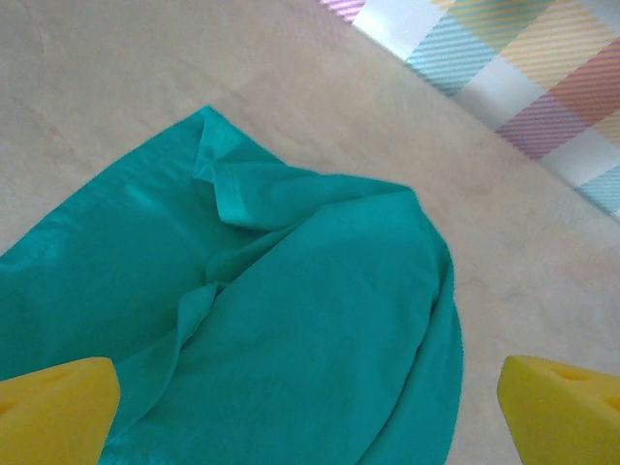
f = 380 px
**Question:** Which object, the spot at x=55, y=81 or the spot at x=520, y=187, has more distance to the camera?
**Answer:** the spot at x=520, y=187

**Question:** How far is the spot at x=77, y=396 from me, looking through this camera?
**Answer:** about 0.079 m

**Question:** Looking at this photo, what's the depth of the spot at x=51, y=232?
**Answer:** about 0.231 m

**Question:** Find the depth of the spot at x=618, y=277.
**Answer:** about 0.537 m

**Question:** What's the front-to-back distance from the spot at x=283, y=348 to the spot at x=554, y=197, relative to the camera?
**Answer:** about 0.337 m

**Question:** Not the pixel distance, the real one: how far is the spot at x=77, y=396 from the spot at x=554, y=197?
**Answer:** about 0.632 m

